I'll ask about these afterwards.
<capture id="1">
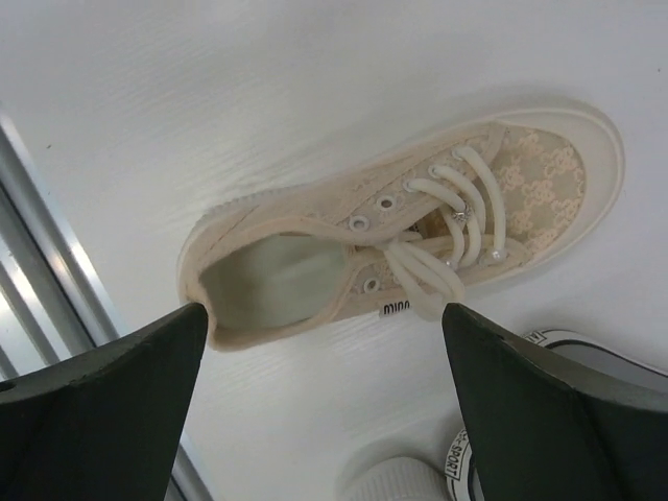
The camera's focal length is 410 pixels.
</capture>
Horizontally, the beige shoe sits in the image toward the right.
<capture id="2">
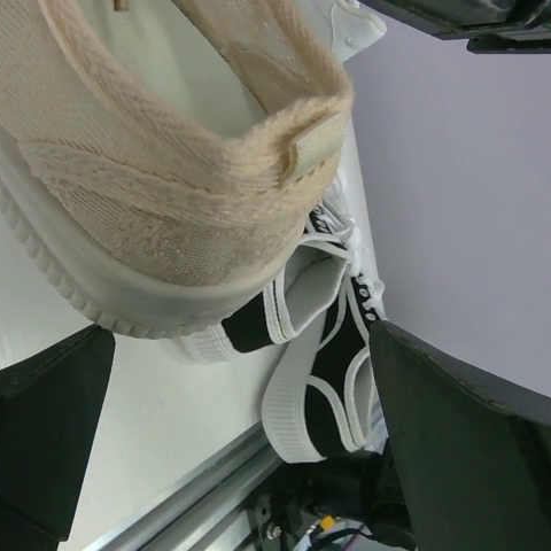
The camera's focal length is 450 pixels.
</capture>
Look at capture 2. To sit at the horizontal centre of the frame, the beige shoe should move right.
